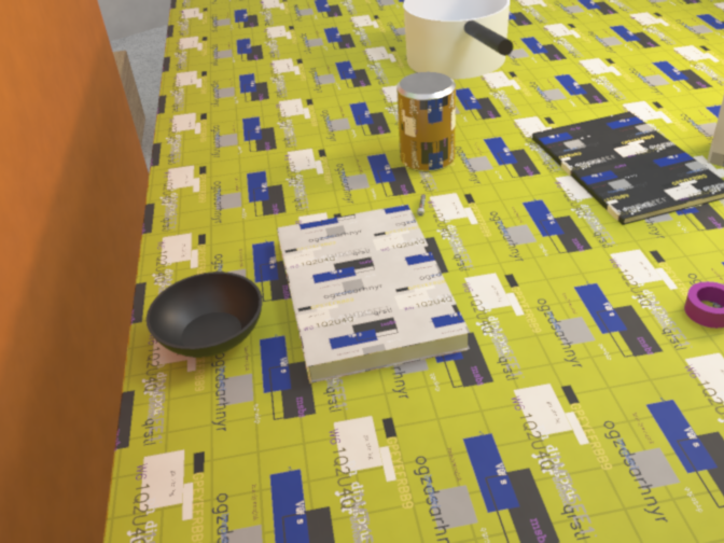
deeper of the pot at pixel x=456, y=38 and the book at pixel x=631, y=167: The pot.
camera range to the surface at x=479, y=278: 31.0 in.
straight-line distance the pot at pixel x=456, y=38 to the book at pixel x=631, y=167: 14.6 in.
